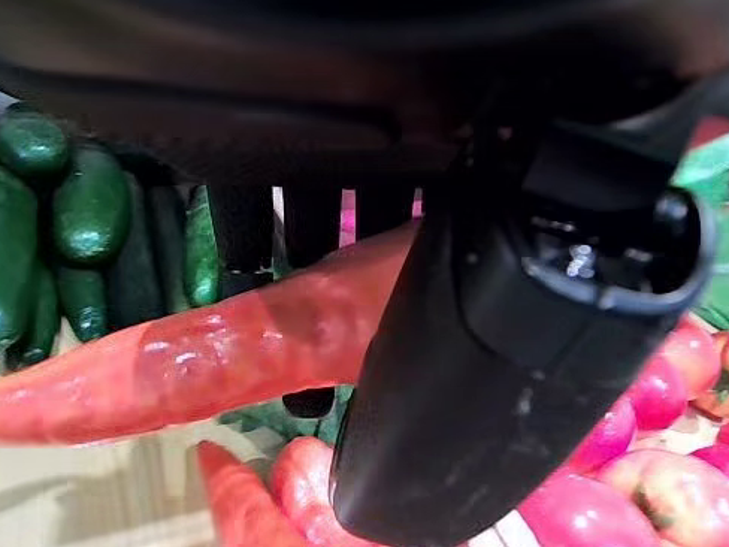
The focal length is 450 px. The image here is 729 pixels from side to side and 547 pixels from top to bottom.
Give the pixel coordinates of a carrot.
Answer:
(175, 365)

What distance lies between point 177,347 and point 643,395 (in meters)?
0.305

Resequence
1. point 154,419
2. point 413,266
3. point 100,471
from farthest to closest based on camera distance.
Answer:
point 100,471 > point 154,419 > point 413,266

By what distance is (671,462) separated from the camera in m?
0.242

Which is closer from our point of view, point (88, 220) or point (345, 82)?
point (345, 82)

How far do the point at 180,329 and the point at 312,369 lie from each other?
36mm

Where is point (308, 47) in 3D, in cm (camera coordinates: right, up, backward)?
(-0.6, 2.4, -4.9)

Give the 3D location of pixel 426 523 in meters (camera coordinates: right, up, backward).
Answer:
(0.011, -0.046, -0.081)

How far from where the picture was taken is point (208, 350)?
0.109 meters

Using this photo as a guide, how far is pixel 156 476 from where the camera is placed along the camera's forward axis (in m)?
0.242

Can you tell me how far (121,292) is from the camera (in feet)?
1.073

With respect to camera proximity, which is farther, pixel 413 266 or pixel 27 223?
pixel 27 223

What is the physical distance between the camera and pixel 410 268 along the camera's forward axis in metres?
0.070

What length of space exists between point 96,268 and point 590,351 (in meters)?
0.358

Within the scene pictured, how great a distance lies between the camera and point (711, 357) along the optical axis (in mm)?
333

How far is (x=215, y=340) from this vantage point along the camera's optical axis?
10.9 centimetres

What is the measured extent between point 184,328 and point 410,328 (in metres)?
0.069

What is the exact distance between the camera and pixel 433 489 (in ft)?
0.248
